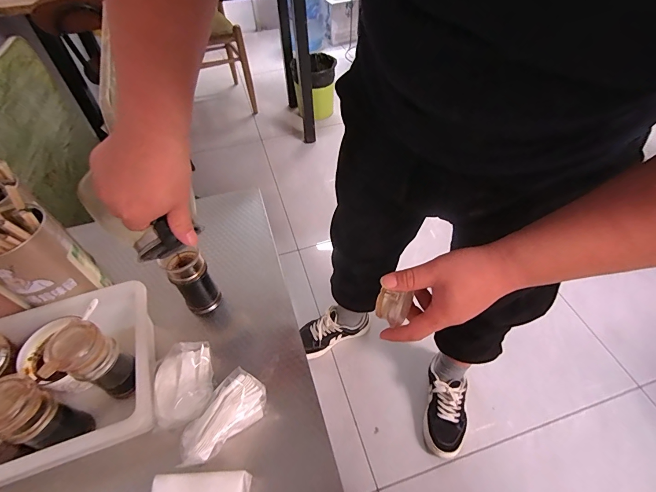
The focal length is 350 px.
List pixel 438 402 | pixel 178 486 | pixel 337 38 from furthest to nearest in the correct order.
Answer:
pixel 337 38 > pixel 438 402 > pixel 178 486

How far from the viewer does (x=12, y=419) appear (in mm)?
359

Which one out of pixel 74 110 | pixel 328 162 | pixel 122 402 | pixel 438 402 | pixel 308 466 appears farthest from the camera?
pixel 328 162

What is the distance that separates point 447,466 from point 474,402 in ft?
0.618

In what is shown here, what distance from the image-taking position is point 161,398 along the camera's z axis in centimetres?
46.0

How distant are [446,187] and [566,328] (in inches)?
35.27

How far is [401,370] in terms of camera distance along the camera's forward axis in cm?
100.6

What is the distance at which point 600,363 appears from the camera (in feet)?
3.344

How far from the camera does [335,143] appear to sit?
1.752 metres

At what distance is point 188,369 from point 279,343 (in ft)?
0.439

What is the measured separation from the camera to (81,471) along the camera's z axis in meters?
0.468

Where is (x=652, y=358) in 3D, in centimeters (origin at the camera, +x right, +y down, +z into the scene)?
(95.3, 33.1, 102.1)

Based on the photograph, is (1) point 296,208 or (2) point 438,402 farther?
(1) point 296,208

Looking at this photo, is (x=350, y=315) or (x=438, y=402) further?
(x=350, y=315)

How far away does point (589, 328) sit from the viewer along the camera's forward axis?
1.086 metres

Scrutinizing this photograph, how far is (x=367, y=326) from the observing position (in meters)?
1.095

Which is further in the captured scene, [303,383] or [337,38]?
[337,38]

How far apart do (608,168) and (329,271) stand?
3.167ft

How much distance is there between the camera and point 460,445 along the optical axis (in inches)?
34.34

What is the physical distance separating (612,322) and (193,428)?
125.8 centimetres

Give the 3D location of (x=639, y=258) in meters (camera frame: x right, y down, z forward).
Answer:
(0.260, 0.010, 0.290)

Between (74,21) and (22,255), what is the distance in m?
1.077

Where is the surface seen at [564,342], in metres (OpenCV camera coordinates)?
(0.721, 0.294, 1.058)
